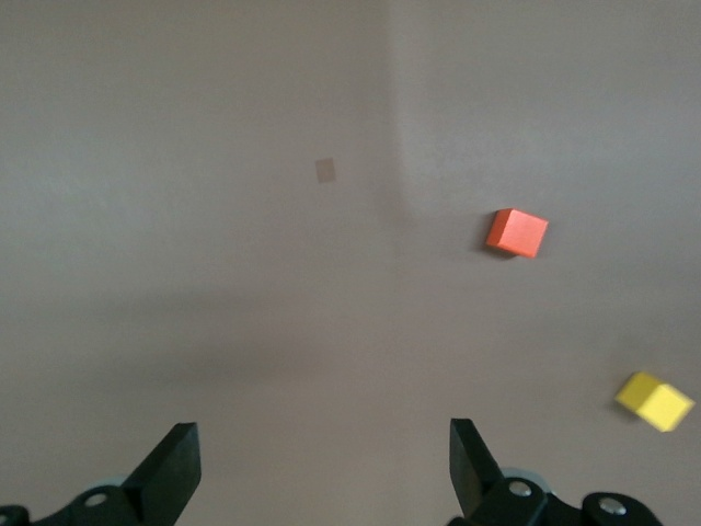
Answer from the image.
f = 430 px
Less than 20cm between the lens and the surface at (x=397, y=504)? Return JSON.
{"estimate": false}

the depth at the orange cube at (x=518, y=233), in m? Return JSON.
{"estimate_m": 0.523}

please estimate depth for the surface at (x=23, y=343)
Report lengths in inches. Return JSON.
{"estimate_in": 22.5}

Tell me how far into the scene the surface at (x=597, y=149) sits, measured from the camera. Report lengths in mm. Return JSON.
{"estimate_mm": 559}

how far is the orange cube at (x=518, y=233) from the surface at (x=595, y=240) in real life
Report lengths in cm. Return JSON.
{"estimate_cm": 13.3}

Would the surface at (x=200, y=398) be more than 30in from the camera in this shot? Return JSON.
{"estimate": false}

